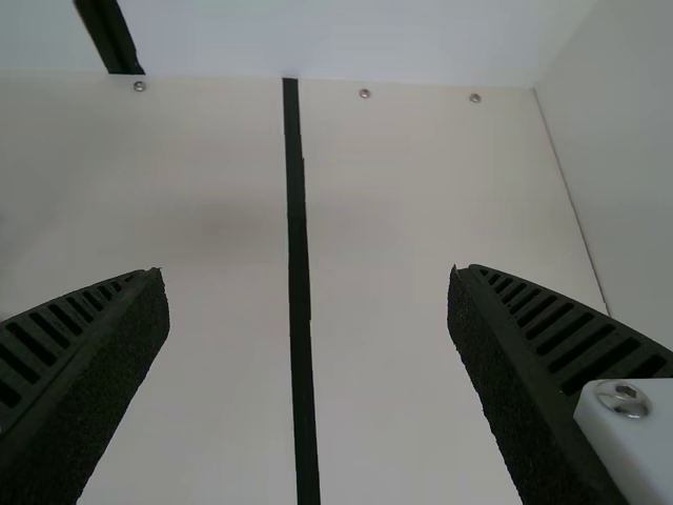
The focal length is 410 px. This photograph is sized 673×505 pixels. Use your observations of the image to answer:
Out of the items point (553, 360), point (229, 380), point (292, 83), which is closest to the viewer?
point (553, 360)

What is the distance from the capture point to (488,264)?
1.386 ft

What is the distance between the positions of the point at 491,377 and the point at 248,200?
36.3 cm

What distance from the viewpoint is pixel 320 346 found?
1.207 feet

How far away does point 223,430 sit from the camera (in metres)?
0.33

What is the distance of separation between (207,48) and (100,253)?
0.798 feet

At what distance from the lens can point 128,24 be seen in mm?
411

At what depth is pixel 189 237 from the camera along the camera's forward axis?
0.39 m

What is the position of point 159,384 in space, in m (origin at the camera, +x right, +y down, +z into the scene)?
(-0.147, 0.110, 0.339)

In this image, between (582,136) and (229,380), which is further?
(582,136)

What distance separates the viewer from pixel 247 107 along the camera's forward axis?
1.525ft

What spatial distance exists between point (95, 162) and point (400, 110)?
0.34 metres

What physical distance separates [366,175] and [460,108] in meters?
0.16

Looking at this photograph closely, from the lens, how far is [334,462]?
1.087 feet

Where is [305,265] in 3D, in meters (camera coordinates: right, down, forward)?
(-0.030, 0.013, 0.397)

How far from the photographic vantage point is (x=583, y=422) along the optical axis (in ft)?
0.20

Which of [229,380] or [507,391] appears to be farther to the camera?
[229,380]

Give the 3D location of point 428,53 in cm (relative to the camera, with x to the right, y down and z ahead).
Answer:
(10.4, -22.7, 47.0)

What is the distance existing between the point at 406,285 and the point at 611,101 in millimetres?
279

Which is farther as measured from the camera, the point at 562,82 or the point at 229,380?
the point at 562,82

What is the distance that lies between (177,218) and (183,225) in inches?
0.41

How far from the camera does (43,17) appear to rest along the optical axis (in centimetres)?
39.7

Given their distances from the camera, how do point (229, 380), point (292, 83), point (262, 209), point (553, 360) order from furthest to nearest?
point (292, 83) > point (262, 209) > point (229, 380) > point (553, 360)
